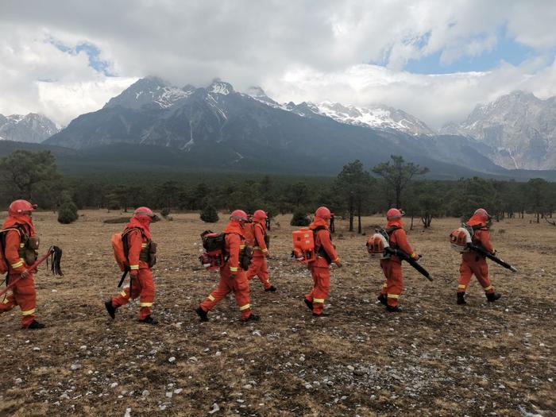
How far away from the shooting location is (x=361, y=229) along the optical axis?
3903cm

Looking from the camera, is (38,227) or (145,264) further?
(38,227)

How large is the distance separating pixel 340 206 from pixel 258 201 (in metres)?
9.16

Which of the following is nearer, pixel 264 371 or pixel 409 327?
pixel 264 371

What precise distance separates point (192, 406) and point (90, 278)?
1016 centimetres

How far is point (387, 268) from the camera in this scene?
403 inches

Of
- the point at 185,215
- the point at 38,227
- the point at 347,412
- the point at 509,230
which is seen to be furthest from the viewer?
the point at 185,215

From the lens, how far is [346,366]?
22.2 feet

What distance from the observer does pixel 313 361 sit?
22.8 feet

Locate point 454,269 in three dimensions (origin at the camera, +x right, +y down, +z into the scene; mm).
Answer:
(7966, 2757, 15859)

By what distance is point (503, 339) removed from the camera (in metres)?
8.21

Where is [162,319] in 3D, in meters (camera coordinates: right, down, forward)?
(-2.98, 2.87, 9.07)

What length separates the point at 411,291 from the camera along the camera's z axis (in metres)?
12.2

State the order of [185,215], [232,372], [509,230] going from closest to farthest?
[232,372]
[509,230]
[185,215]

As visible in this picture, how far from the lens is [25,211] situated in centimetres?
827

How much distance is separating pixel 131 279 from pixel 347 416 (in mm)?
5659

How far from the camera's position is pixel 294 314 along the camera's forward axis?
9.69 metres

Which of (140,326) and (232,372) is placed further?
(140,326)

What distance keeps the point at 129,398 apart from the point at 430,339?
6.47 m

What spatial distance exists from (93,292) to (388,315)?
9254mm

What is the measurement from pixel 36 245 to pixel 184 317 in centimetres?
394

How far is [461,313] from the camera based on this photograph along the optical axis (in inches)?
396

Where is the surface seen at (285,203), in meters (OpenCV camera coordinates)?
(1.14, -0.72, 53.22)
